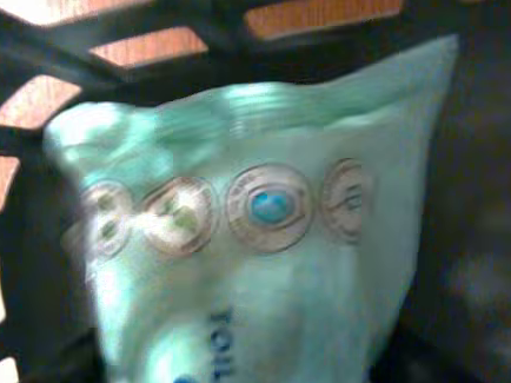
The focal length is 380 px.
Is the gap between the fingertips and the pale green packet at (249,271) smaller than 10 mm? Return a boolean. False
